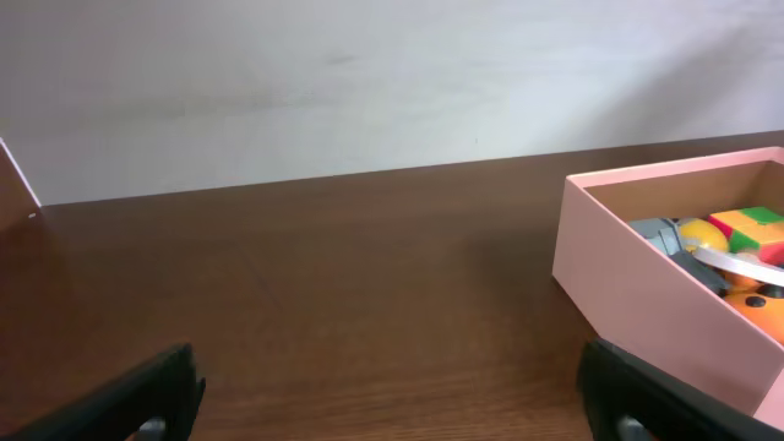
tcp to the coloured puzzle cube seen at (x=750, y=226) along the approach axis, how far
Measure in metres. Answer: 0.220 metres in the pointing direction.
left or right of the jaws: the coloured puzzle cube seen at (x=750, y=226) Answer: Right.
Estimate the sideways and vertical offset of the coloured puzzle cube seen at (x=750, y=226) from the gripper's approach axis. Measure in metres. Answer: You'd move 0.294 metres right and 0.073 metres down.
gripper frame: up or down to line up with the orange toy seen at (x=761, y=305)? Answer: You'd move down.
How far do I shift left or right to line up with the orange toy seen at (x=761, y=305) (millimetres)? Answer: That's 215 millimetres right.
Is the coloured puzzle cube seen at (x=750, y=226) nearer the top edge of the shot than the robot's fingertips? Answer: Yes.
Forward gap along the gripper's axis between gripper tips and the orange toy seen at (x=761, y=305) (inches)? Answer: Something like 4.5 inches.
